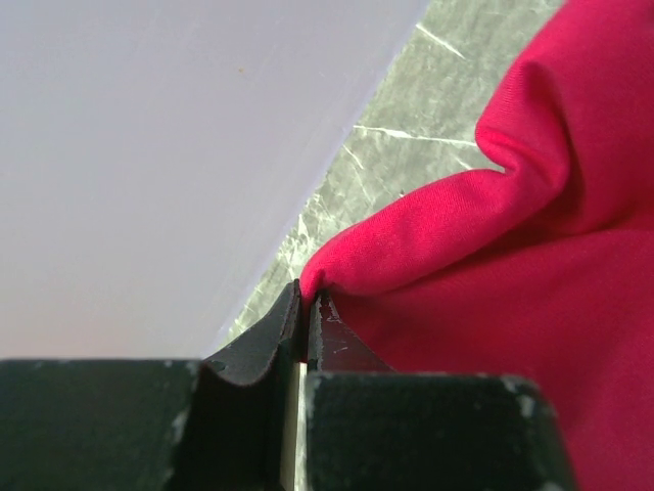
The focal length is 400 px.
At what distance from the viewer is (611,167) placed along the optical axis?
0.367 feet

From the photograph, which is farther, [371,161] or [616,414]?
[371,161]

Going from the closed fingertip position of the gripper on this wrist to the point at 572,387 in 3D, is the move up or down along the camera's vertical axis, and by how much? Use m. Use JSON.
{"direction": "down", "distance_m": 0.029}

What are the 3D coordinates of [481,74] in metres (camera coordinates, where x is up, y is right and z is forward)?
(0.113, 0.101, 0.258)

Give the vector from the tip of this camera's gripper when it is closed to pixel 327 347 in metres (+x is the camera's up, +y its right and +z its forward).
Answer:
(-0.004, 0.006, -0.061)

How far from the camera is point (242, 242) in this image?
32.8 cm

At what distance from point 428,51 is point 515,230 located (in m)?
0.22

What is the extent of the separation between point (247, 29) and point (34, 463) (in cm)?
28.0

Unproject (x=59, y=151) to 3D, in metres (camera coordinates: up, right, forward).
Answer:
(0.057, -0.159, 0.236)

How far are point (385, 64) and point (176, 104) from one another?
167mm

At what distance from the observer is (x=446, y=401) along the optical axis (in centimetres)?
3.2

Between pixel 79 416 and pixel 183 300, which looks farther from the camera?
pixel 183 300

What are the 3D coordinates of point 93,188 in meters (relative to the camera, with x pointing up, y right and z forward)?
(0.038, -0.149, 0.254)

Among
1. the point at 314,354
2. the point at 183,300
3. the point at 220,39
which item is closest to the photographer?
the point at 314,354

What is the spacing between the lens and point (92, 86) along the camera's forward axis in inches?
9.06

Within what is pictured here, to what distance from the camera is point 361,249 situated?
12.5 centimetres

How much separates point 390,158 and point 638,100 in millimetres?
192

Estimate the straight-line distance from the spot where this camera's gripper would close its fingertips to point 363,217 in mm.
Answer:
147

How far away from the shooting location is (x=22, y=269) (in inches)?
10.01

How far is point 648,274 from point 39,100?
29.4 centimetres

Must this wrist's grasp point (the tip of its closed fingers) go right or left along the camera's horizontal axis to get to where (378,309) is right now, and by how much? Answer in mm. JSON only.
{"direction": "right", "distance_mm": 25}

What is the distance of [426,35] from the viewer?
0.993 feet

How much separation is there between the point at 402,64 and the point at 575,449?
27.7 cm

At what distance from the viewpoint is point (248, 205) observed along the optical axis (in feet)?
1.04

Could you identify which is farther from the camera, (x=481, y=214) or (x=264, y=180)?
(x=264, y=180)

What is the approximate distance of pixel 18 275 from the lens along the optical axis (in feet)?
0.84

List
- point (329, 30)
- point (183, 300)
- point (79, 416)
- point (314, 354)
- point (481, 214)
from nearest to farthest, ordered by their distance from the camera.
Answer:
point (79, 416) < point (314, 354) < point (481, 214) < point (329, 30) < point (183, 300)
